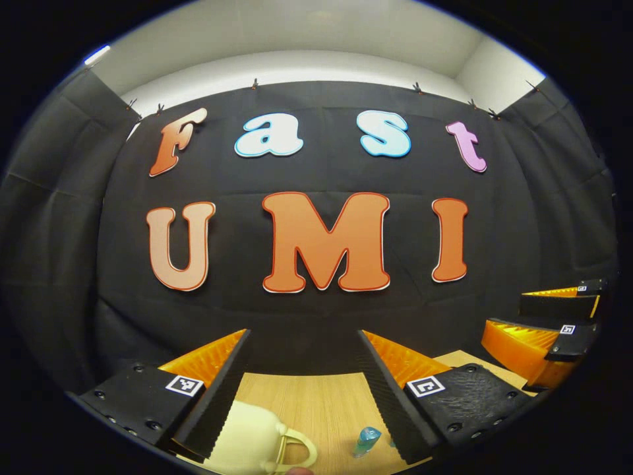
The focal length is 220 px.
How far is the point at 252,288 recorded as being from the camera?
0.520 meters

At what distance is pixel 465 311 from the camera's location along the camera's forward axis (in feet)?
1.640

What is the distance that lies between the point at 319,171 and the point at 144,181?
64.8 cm

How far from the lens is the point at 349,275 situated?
0.511 meters

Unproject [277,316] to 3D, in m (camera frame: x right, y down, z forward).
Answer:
(-0.101, 0.235, 0.512)

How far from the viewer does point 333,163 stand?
0.555m

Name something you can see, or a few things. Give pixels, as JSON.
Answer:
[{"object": "cream suitcase", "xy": [253, 443]}, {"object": "small blue bottle", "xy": [366, 440]}, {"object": "wooden table", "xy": [319, 402]}]

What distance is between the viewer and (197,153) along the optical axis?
1.867 ft

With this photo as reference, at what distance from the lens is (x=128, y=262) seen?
0.544 metres

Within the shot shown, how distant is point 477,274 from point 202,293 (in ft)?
2.702

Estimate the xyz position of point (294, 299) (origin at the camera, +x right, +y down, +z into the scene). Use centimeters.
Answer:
(-5.5, 18.1, 51.6)

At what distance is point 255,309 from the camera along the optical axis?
515 millimetres

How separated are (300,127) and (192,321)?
0.750 m

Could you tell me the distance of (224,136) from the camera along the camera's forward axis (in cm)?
57.4

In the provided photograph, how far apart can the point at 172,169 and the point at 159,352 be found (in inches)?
29.79
